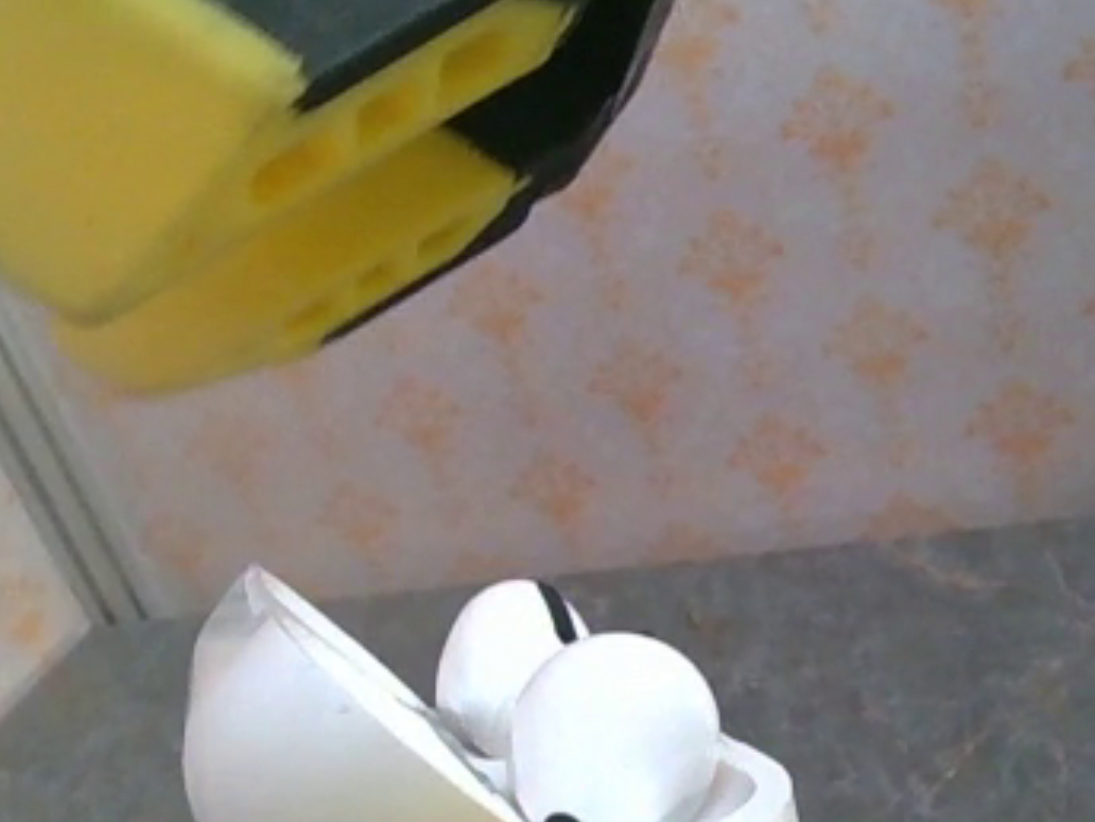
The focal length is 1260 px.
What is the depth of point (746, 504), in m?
0.766
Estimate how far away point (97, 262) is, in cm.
12.8
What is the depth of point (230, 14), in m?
0.115
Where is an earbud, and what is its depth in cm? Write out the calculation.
Position in the image: (612, 724)
Edges: (510, 751), (717, 751)
Size in pixels = 717 − 510 = 207 px
Physical size ≈ 1.4 cm
Distance from the camera = focal length × physical size ÷ size in pixels = 1260 × 1.4 ÷ 207 = 8.5 cm
